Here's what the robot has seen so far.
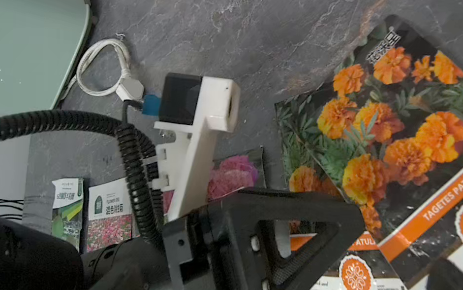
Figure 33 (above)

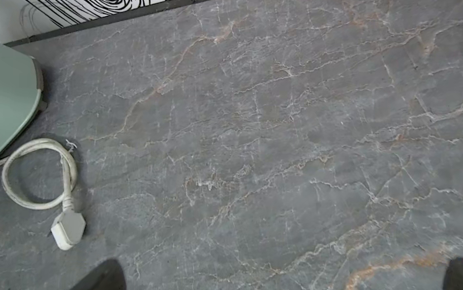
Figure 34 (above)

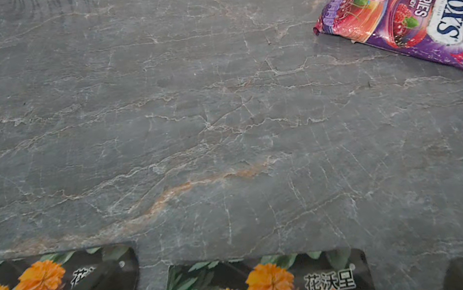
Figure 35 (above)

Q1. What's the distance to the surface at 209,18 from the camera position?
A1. It's roughly 37.8 centimeters from the lens.

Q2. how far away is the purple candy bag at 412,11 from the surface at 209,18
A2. My estimate is 22.3 centimeters.

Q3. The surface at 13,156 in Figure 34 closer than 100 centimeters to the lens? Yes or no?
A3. yes

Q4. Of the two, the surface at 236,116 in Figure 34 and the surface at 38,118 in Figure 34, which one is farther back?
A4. The surface at 38,118 in Figure 34 is the farther one.

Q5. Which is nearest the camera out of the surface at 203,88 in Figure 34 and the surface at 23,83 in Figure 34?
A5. It's the surface at 203,88 in Figure 34.

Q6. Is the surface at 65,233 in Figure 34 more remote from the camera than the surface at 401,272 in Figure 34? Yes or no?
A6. yes

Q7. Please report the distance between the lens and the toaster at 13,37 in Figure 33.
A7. Roughly 53.7 centimeters from the viewpoint.

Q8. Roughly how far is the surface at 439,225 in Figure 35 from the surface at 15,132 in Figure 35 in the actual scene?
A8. The distance is about 32.6 centimeters.

